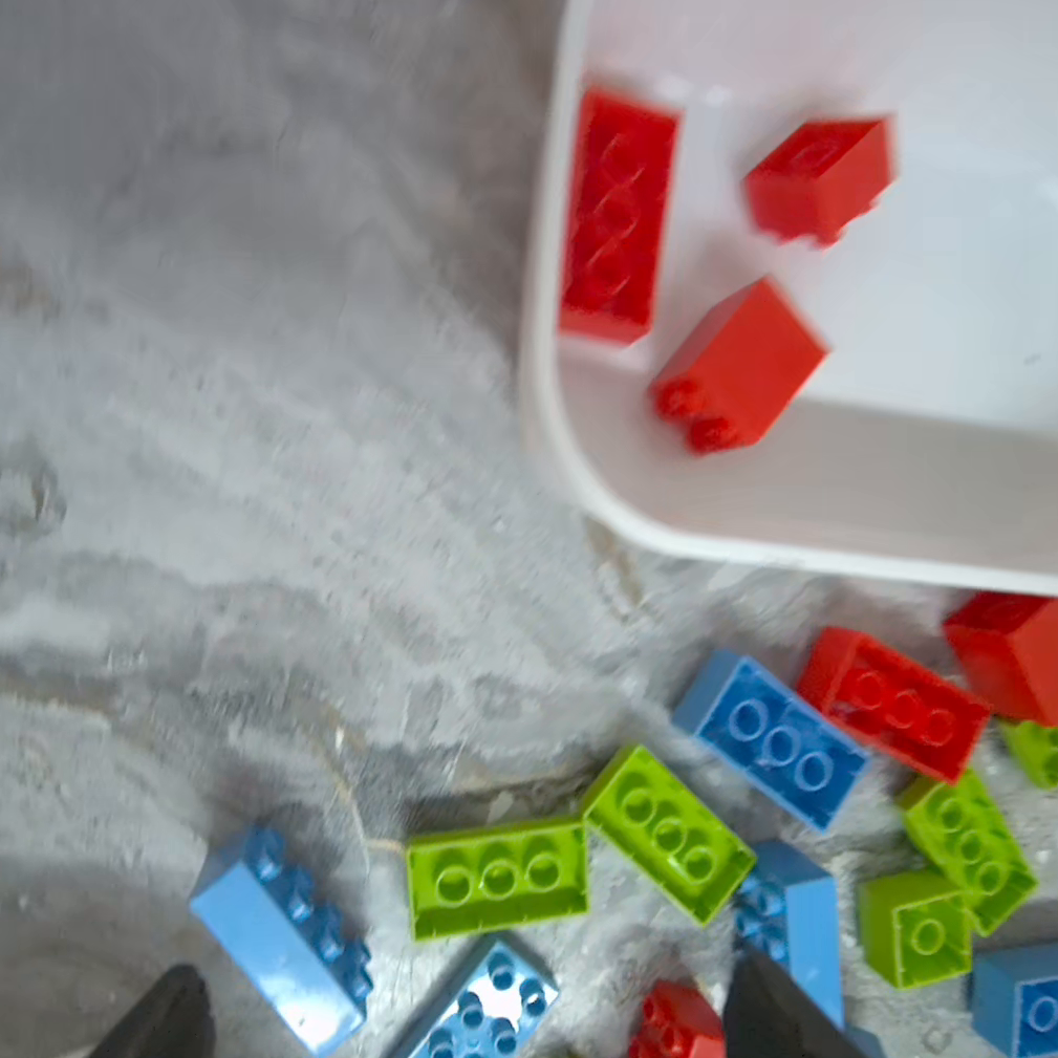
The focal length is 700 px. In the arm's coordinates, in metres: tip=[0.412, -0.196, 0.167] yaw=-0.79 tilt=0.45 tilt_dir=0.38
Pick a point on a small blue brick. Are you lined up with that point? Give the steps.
Small blue brick: pixel (280, 933)
Where the gripper would land: (375, 731)
Gap right in the image ≈ -0.031 m
Gap up in the image ≈ -0.050 m
Image right, in the arm's axes = (cos(yaw), sin(yaw)) = (cos(-0.79), sin(-0.79)) = (0.704, -0.710)
Image up, in the arm's axes = (-sin(yaw), cos(yaw)) = (0.710, 0.704)
Move = gap right * image right + gap up * image up = -0.031 * (0.704, -0.710) + (-0.050) * (0.710, 0.704) = (-0.057, -0.013) m
New position = tip + move = (0.412, -0.196) + (-0.057, -0.013) = (0.355, -0.209) m
Length of the move = sqrt((-0.057)^2 + (-0.013)^2) = 0.058 m
Lined up (within 0.02 m)? 0.058 >= 0.02, so no
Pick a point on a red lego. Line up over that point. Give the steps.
Red lego: pixel (867, 689)
Where the gripper would land: (375, 731)
Gap right in the image ≈ 0.177 m
Gap up in the image ≈ 0.010 m
Image right, in the arm's axes = (cos(yaw), sin(yaw)) = (cos(-0.79), sin(-0.79)) = (0.704, -0.710)
Image up, in the arm's axes = (-sin(yaw), cos(yaw)) = (0.710, 0.704)
Move = gap right * image right + gap up * image up = 0.177 * (0.704, -0.710) + 0.010 * (0.710, 0.704) = (0.132, -0.119) m
New position = tip + move = (0.412, -0.196) + (0.132, -0.119) = (0.544, -0.315) m
Length of the move = sqrt(0.132^2 + (-0.119)^2) = 0.178 m
Lined up before the move (within 0.02 m)? 0.178 >= 0.02, so no
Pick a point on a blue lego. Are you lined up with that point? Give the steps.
Blue lego: pixel (741, 711)
Where the gripper would land: (375, 731)
Gap right in the image ≈ 0.129 m
Gap up in the image ≈ 0.004 m
Image right, in the arm's axes = (cos(yaw), sin(yaw)) = (cos(-0.79), sin(-0.79)) = (0.704, -0.710)
Image up, in the arm's axes = (-sin(yaw), cos(yaw)) = (0.710, 0.704)
Move = gap right * image right + gap up * image up = 0.129 * (0.704, -0.710) + 0.004 * (0.710, 0.704) = (0.094, -0.089) m
New position = tip + move = (0.412, -0.196) + (0.094, -0.089) = (0.506, -0.285) m
Length of the move = sqrt(0.094^2 + (-0.089)^2) = 0.129 m
Lined up (within 0.02 m)? 0.129 >= 0.02, so no
